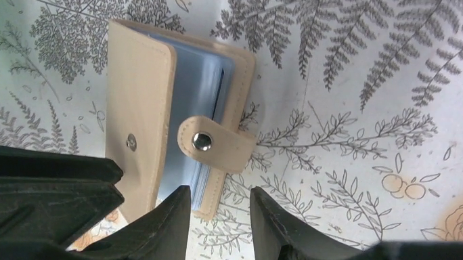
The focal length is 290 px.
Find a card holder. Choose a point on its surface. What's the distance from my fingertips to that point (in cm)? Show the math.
Where the fingertips would meet: pixel (219, 193), depth ≈ 14.9 cm
Card holder: pixel (145, 132), depth ≈ 13.6 cm
Ahead = object depth - fingertip depth = 13.6 - 14.9 = -1.3 cm
Right of the fingertips ≈ -3.4 cm
Down from the fingertips ≈ -3.0 cm
Distance = √(ahead² + right² + down²) = √((-1.3)² + (-3.4)² + (-3.0)²) = 4.7 cm
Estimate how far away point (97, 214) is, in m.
0.132
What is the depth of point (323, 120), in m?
0.144
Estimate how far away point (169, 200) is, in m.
0.120
